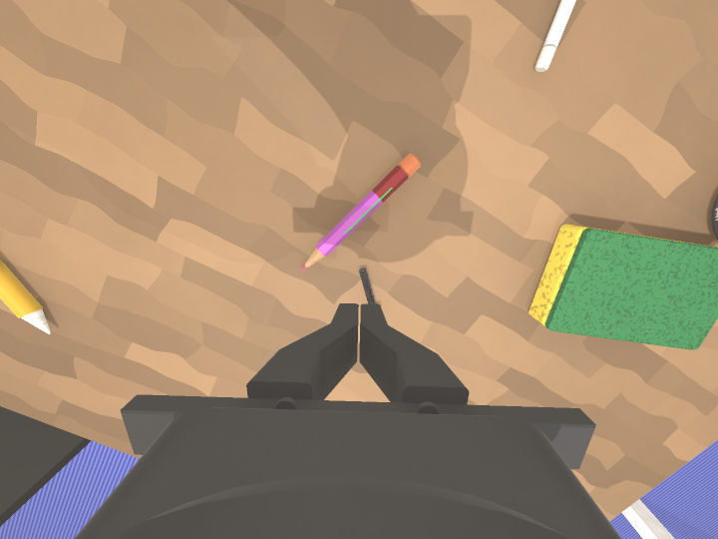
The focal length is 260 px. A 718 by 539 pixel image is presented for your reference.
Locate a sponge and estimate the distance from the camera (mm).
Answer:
[628,287], 170 mm

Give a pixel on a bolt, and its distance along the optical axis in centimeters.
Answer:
(367, 286), 19.2 centimeters

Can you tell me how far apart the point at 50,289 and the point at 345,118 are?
259 millimetres

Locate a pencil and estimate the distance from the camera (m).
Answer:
(364, 209), 0.171 m

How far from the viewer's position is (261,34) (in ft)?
0.498

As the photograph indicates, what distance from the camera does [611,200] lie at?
0.179 meters

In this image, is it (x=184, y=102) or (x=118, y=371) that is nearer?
(x=184, y=102)

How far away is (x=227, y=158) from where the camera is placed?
0.564 ft

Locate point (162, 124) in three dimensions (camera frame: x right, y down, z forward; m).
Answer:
(-0.126, -0.093, 0.166)

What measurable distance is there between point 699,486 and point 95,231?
285.2 centimetres

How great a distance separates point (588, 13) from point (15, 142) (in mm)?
362

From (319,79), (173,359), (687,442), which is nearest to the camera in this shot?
(319,79)

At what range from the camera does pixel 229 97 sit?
0.530 ft

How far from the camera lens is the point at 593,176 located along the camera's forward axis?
0.571ft

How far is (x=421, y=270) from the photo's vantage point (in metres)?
0.195

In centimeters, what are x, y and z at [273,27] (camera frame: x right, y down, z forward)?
(-5.0, -14.0, 15.1)

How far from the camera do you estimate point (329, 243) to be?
0.585ft

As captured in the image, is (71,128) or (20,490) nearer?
(71,128)

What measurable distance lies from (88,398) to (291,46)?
33.0cm

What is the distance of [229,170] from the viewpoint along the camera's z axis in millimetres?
174
